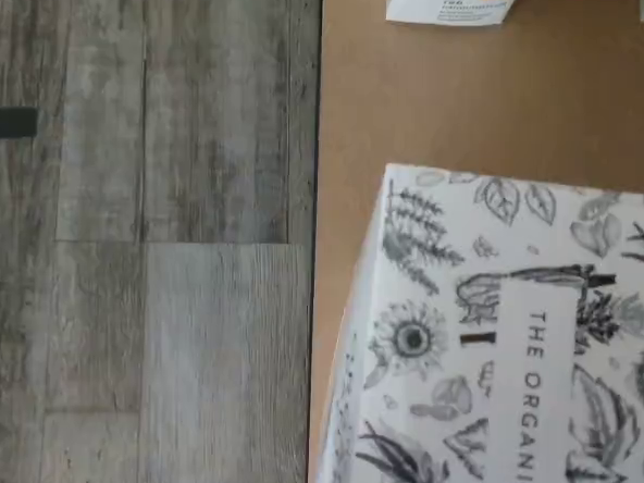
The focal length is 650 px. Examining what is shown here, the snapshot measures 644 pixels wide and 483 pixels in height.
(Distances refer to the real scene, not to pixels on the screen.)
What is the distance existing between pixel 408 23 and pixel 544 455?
25.7cm

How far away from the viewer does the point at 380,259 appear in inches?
5.17

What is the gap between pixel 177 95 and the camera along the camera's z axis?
40.2 cm

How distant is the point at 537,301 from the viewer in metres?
0.126

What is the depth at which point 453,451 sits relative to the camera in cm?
12.1

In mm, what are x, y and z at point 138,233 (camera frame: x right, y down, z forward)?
(-108, -5, 389)

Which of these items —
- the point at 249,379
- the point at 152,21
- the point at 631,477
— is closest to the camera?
the point at 631,477

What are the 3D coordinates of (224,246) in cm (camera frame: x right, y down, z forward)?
(-5.8, 0.3, 38.9)

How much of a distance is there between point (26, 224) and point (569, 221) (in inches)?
13.44

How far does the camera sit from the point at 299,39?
16.06 inches

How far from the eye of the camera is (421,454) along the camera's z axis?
0.122 m

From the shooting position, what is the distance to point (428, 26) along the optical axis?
12.96 inches

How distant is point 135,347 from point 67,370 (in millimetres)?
39

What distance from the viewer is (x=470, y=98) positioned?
323 mm

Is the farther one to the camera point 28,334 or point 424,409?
point 28,334

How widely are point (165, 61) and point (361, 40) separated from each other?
138 mm

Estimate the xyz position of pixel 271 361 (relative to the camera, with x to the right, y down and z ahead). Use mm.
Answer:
(-29, 70, 379)

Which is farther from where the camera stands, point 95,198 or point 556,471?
point 95,198

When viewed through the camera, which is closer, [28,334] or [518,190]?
[518,190]

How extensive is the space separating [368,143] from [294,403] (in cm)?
15.6

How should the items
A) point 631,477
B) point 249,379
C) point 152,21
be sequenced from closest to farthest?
point 631,477
point 249,379
point 152,21

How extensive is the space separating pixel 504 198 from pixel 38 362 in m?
0.325

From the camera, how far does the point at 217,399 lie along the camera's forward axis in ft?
1.230
